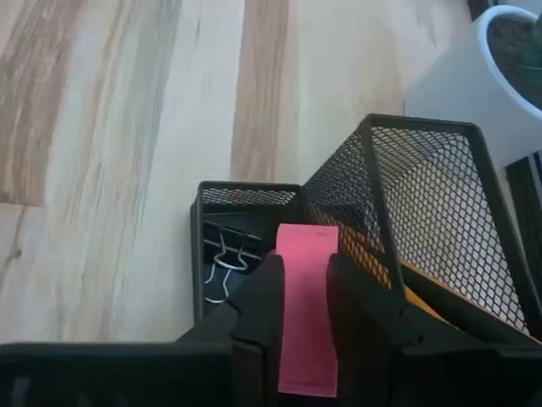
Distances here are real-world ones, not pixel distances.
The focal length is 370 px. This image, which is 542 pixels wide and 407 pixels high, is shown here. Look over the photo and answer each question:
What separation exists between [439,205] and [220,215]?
10.9cm

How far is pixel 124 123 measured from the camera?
208 mm

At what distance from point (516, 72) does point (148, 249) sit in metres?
0.240

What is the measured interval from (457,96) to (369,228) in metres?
0.158

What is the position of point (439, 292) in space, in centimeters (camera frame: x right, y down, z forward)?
(5.8, 3.1, 12.6)

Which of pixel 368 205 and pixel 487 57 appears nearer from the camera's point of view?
pixel 368 205

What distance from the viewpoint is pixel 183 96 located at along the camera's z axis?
0.226 metres

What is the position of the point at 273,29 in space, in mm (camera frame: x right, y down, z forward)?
(2, -128, 271)

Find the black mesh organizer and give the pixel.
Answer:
(438, 215)

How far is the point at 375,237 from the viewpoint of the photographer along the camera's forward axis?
126 mm

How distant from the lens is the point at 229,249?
0.196m

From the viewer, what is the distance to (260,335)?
0.061 metres

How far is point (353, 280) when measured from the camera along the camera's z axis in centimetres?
8.6

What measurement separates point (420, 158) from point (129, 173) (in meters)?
0.149

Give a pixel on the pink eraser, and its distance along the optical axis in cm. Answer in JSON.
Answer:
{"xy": [307, 305], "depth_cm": 10.1}

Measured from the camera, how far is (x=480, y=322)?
0.119 m

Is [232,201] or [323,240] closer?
[323,240]

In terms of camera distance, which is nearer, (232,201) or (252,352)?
(252,352)

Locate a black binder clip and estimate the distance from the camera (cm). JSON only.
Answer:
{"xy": [221, 257], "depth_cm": 19.3}

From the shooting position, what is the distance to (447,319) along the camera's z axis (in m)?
0.123
